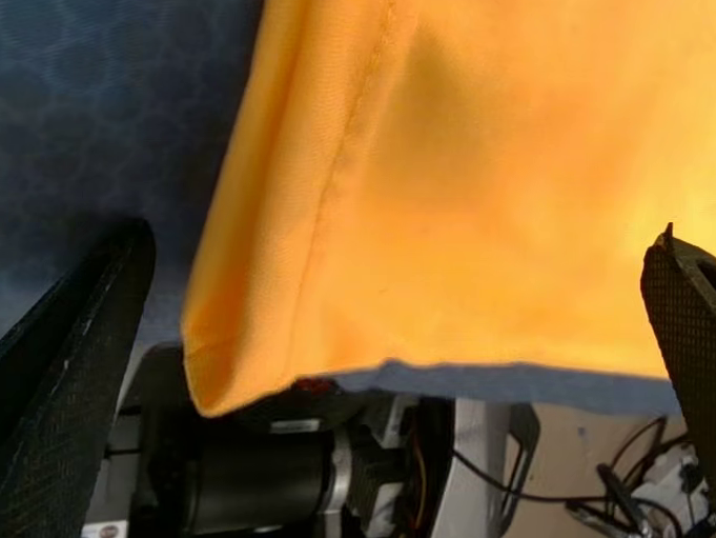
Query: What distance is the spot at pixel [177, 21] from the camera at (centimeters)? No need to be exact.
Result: 9 cm.
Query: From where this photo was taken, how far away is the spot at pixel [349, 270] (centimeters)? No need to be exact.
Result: 13 cm.
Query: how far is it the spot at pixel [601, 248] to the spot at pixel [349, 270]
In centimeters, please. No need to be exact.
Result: 6 cm.
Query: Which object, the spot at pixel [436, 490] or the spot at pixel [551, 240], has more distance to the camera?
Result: The spot at pixel [436, 490].
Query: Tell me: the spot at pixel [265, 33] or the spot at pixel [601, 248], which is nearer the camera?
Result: The spot at pixel [265, 33].
